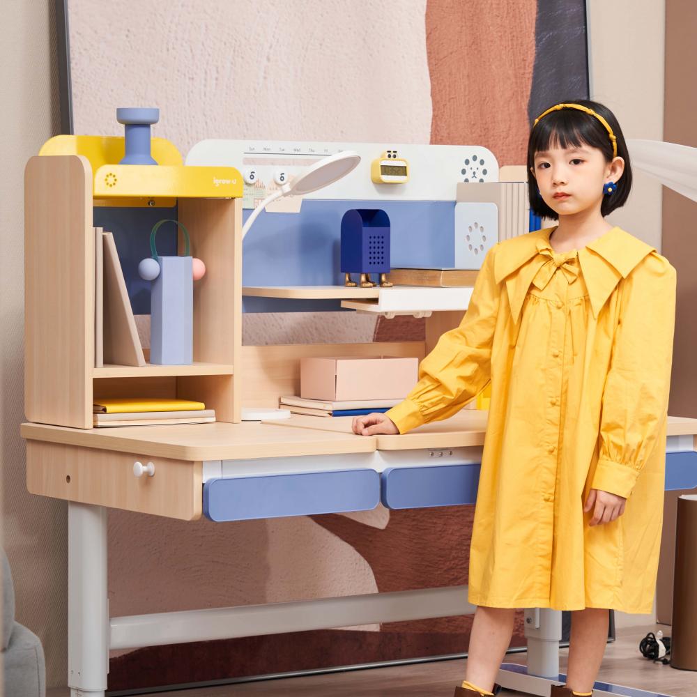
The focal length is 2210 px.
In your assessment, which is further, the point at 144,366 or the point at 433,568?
the point at 433,568

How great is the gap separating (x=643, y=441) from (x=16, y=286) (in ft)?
5.30

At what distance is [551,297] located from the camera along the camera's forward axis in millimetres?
3675

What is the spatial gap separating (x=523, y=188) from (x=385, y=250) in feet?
1.44

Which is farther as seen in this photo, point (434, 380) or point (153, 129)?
point (153, 129)

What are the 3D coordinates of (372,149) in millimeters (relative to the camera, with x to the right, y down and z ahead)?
(53, -435, 4833)

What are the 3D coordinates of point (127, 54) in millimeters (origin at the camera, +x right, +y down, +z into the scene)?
(-472, -627, 4720)

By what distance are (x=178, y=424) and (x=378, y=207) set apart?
107cm

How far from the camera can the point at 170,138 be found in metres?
4.83

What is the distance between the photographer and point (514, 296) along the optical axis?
376 cm

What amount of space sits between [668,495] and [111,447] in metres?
2.81

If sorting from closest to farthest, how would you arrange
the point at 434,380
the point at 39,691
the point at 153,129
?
the point at 39,691 < the point at 434,380 < the point at 153,129

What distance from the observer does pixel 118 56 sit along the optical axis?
4699 mm

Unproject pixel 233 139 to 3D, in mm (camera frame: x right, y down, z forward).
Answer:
(-256, -468, 4943)

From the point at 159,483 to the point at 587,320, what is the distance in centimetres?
75

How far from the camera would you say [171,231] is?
14.3ft

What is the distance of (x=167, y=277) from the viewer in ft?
13.2

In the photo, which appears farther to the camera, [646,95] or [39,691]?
[646,95]

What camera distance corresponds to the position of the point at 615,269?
11.8 ft

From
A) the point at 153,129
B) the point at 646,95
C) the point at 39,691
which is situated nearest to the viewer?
the point at 39,691

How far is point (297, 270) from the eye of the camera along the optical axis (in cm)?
471

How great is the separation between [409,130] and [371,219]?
2.84ft

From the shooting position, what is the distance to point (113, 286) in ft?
12.7
